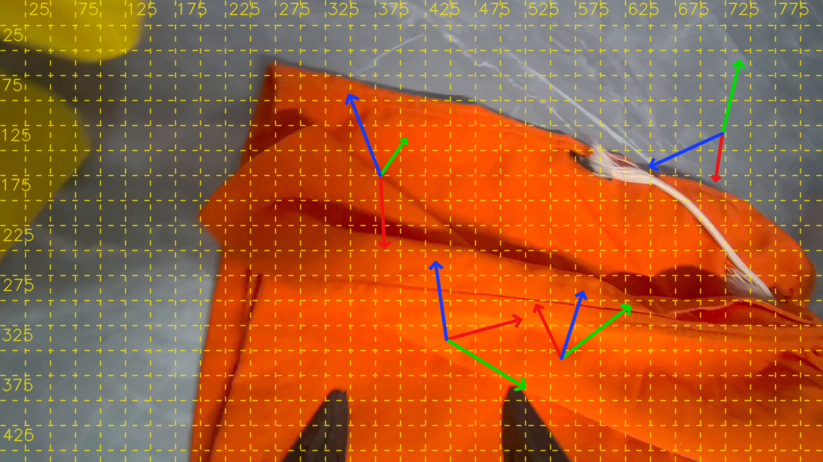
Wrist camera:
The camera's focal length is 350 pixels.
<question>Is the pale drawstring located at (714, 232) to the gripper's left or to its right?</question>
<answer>right</answer>
